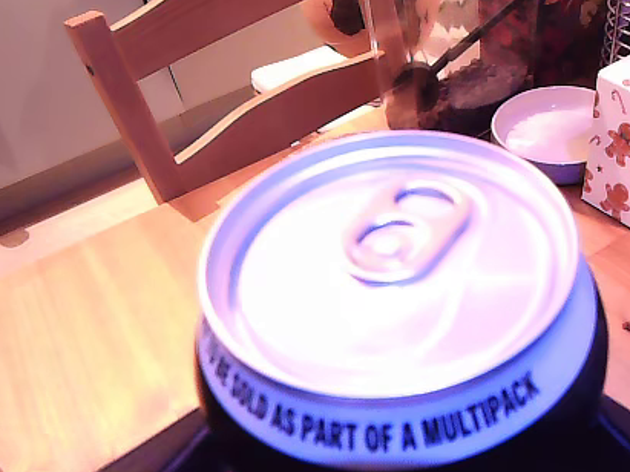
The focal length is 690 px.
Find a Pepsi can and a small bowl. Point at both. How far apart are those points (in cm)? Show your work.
Pepsi can: at (400, 350), depth ≈ 8.1 cm
Small bowl: at (544, 124), depth ≈ 65.6 cm
Gap in the image plane ≈ 19.8 cm
Depth gap = 65.6 - 8.1 = 57.5 cm
Straight-line distance = sqrt(gap in the image plane^2 + depth gap^2) = sqrt(19.8^2 + 57.5^2) = 60.8 cm
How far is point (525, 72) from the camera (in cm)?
69.7
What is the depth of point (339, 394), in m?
0.077
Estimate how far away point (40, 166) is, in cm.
185.2
